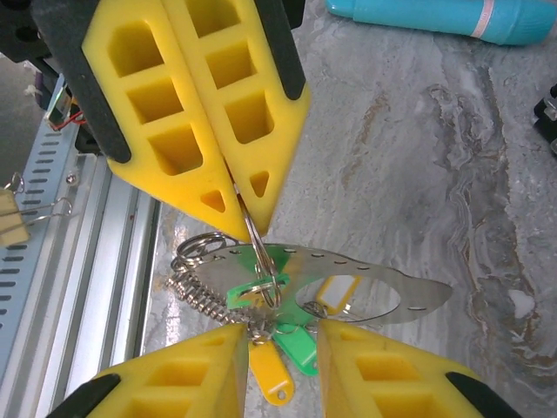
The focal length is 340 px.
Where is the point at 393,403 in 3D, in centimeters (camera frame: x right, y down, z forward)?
(2.0, 3.4, 5.9)

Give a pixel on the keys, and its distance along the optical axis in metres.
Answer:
[269, 371], 0.240 metres

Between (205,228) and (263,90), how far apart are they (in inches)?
8.90

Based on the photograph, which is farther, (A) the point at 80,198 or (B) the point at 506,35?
(B) the point at 506,35

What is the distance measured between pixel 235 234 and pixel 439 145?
0.969ft

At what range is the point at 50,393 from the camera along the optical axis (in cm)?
24.4

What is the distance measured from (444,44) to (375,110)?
128mm

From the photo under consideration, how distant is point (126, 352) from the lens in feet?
0.834

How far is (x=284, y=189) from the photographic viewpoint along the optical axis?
1.012 feet

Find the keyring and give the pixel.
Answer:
[257,244]

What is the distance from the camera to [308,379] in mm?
242

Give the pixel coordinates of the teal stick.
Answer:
[435, 16]

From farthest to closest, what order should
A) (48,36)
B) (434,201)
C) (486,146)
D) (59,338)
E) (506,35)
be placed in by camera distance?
(506,35), (486,146), (434,201), (59,338), (48,36)

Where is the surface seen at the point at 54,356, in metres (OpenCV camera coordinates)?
(-0.170, 0.111, 0.254)

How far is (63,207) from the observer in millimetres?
306

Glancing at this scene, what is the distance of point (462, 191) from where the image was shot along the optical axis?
302mm

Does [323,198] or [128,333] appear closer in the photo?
[128,333]

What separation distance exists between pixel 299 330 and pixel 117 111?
0.208 m

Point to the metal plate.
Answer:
(409, 292)

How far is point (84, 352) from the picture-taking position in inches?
10.03

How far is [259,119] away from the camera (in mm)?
88
